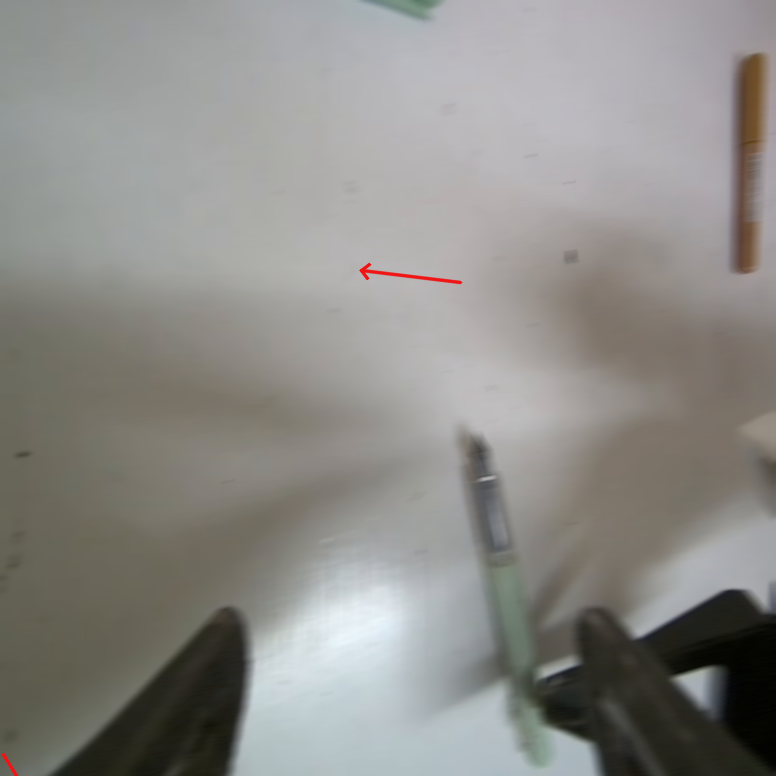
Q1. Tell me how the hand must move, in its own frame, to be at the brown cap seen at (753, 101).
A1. Relative to the gripper's fingertips, the brown cap seen at (753, 101) is positioned 228 mm to the right, 118 mm up and 272 mm forward.

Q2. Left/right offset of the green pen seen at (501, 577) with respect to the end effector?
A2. I need to move sideways to line up with the green pen seen at (501, 577), and the move is 34 mm to the right.

